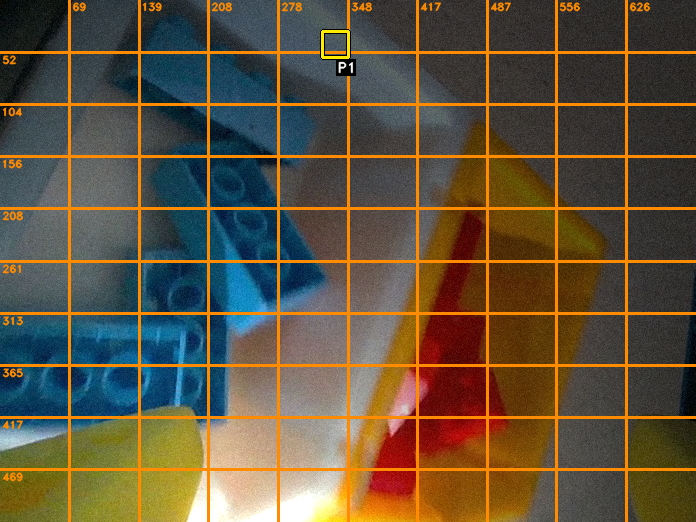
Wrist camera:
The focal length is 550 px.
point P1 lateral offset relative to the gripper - 2.5 cm left
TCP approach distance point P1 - 11.3 cm
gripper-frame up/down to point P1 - 4.9 cm up
